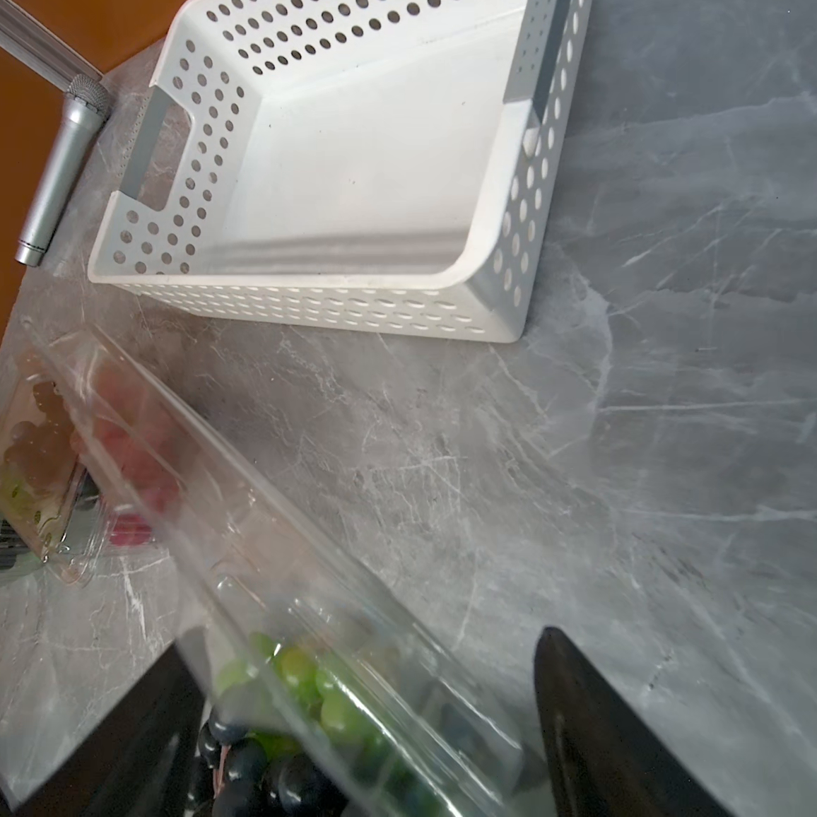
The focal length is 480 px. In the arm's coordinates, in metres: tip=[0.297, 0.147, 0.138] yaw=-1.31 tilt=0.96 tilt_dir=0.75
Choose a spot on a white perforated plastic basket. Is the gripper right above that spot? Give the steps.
White perforated plastic basket: at (372, 94)
Where the gripper would land: (545, 610)
Offset right in the image ≈ -0.081 m
Offset up in the image ≈ 0.308 m
Image right, in the arm's axes = (cos(yaw), sin(yaw)) = (cos(-1.31), sin(-1.31)) = (0.258, -0.966)
Image up, in the arm's axes = (-sin(yaw), cos(yaw)) = (0.966, 0.258)
Move = offset right × image right + offset up × image up = -0.081 × (0.258, -0.966) + 0.308 × (0.966, 0.258) = (0.277, 0.158) m
New position = tip + move = (0.297, 0.147) + (0.277, 0.158) = (0.574, 0.305) m
Distance to move = √(0.277² + 0.158²) = 0.319 m
Lined up (within 0.02 m)? 0.319 ≥ 0.02, so no
